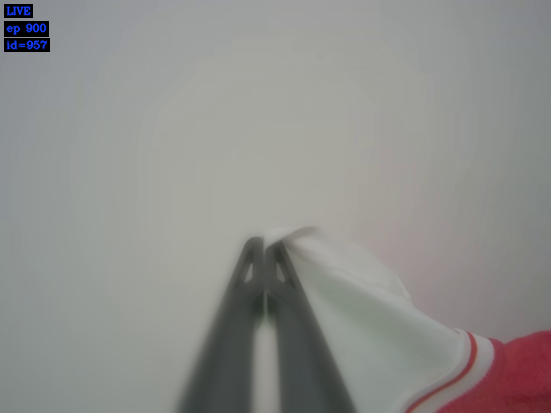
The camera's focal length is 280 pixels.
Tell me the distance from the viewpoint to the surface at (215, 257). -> ~14.9 in
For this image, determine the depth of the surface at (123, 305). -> ~14.2 in
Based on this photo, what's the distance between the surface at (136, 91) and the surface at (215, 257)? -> ~9.3 in
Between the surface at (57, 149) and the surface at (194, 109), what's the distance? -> ~7.0 in
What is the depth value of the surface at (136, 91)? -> ~13.4 in
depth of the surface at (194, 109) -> ~14.1 in
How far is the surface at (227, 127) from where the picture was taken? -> ~14.5 in
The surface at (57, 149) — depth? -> ~13.1 in
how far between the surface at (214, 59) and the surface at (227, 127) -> ~3.6 in
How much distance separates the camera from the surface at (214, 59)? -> ~14.1 in
